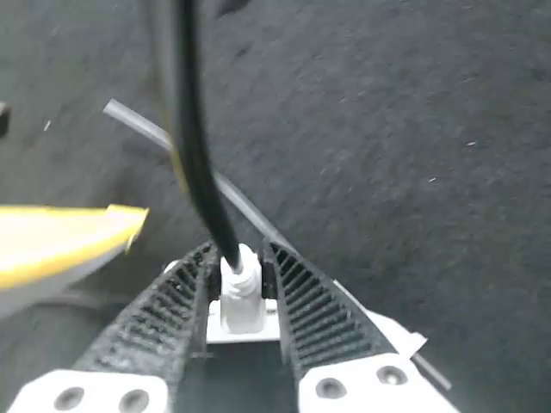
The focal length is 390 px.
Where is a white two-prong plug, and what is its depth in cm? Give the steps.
Pixel: (239, 301)
Edge pixels: (221, 289), (260, 288)
Apparent size = sqrt((260 - 221)^2 + (289 - 288)^2) = 39 px
Real size ≈ 1.3 cm
Distance from the camera = focal length * real size / apparent size = 390 * 1.3 / 39 = 13.0 cm
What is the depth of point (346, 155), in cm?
18.0
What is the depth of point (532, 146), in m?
0.166
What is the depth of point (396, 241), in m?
0.163
